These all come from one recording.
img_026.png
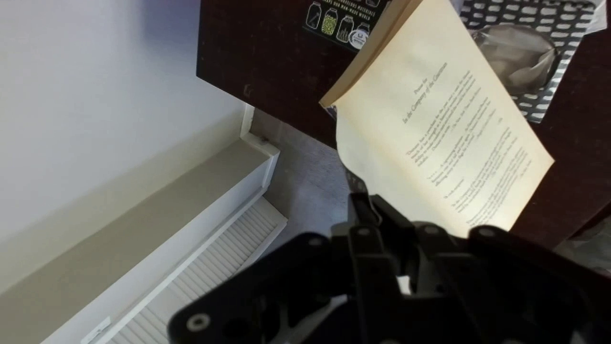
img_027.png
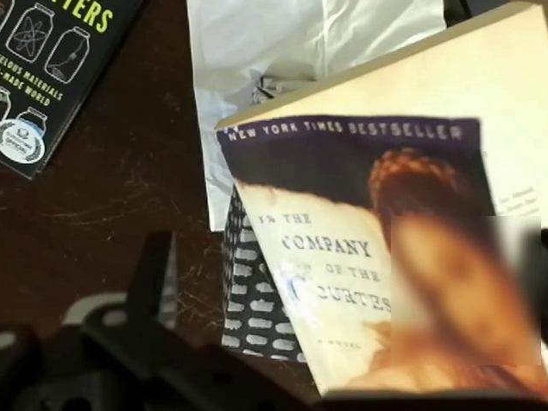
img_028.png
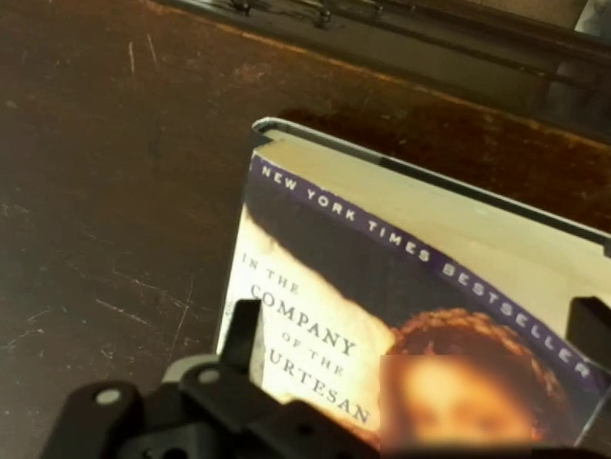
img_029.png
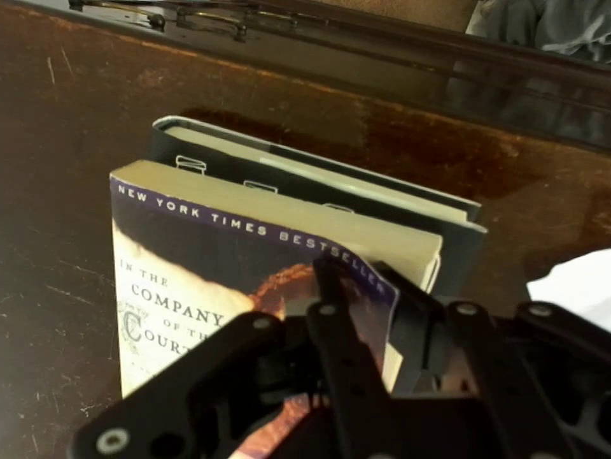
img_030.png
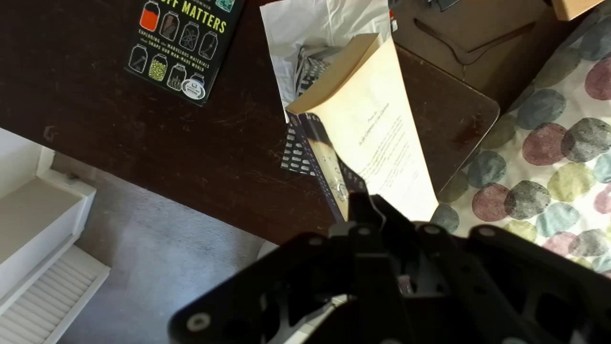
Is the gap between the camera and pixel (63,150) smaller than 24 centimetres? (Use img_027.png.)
no

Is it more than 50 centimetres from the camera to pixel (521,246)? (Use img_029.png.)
no

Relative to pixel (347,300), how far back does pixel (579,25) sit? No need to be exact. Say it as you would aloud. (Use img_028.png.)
sixty-one centimetres

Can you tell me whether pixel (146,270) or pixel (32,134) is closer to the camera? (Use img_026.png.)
pixel (32,134)

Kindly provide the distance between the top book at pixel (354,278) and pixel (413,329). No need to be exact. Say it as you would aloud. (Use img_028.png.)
three centimetres

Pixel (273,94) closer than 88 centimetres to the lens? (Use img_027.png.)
yes

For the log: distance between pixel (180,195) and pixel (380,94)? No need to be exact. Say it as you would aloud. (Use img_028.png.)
eleven centimetres

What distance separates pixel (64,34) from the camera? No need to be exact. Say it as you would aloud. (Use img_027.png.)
forty-eight centimetres

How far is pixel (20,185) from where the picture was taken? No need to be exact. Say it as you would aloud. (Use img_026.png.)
ninety centimetres

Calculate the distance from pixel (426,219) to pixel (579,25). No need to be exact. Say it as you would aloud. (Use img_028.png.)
seventy-seven centimetres

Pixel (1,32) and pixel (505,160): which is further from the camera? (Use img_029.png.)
pixel (1,32)

